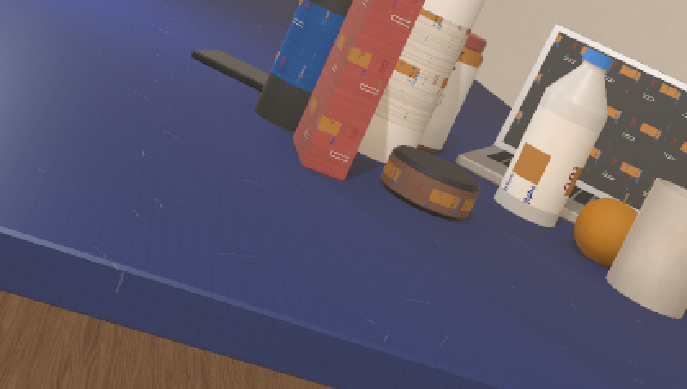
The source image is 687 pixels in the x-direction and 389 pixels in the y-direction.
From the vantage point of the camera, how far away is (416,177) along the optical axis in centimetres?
82.0

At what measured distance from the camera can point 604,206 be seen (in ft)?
2.973

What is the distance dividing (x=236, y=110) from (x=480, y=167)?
323mm

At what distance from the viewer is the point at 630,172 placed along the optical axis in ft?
4.039

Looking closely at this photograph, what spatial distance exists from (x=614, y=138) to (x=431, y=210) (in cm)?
50.8

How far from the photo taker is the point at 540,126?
0.967 meters

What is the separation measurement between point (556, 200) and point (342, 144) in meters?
0.284

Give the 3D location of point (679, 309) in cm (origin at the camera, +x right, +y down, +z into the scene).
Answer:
(29.6, 10.2, 84.5)

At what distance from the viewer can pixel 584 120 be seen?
0.950 metres

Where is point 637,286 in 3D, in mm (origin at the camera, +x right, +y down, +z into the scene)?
(256, 81, 841)

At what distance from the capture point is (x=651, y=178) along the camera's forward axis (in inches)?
48.17

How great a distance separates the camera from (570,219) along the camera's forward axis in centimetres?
106.1

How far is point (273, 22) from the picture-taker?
5.303ft

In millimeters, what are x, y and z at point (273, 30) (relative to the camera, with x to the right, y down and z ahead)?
(-107, -254, 1519)

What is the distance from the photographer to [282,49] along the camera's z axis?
900 millimetres
